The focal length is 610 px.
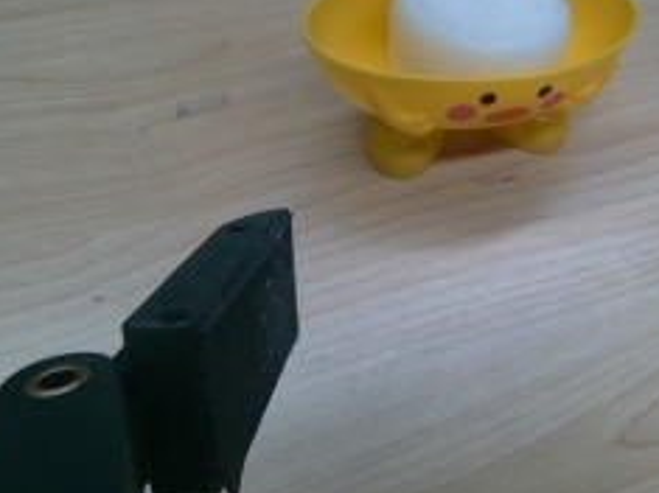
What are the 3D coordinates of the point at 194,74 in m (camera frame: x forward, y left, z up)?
(0.275, 0.057, 0.076)

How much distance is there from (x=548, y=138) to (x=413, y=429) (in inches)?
5.18

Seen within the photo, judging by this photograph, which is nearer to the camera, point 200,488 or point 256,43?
point 200,488

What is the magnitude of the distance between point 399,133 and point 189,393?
17.3cm

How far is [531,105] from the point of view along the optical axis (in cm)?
20.2

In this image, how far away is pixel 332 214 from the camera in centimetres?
23.1

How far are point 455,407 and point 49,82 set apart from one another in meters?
0.213

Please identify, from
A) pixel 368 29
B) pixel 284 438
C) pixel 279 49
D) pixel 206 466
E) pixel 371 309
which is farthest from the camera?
pixel 279 49

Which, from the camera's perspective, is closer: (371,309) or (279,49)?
(371,309)

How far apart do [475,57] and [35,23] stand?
8.25 inches

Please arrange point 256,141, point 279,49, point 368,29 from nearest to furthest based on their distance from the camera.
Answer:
1. point 368,29
2. point 256,141
3. point 279,49

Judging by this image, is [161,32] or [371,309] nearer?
[371,309]

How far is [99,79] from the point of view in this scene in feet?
0.896

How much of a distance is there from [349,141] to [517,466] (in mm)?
140

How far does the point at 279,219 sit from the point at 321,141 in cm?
15.9

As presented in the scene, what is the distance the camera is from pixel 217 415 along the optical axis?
2.93 inches

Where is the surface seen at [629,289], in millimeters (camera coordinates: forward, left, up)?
(209, -110, -16)

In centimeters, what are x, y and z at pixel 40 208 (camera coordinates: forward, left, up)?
(23.6, 10.1, 1.4)

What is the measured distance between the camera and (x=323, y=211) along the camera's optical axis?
232 mm

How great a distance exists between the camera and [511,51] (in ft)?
0.631

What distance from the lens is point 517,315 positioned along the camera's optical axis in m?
0.206

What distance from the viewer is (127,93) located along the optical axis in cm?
26.8

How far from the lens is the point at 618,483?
0.173 meters
